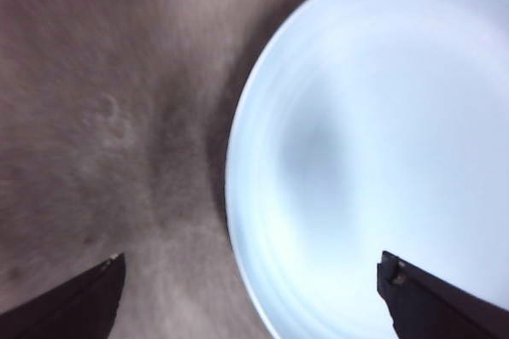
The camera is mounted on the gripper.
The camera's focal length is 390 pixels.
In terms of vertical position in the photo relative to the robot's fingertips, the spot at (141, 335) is further down.
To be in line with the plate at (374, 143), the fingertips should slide 6.1 cm to the right.
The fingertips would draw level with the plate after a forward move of 7.4 cm.
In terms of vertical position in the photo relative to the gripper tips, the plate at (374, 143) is further up.
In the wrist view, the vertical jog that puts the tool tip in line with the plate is 2.4 cm up.
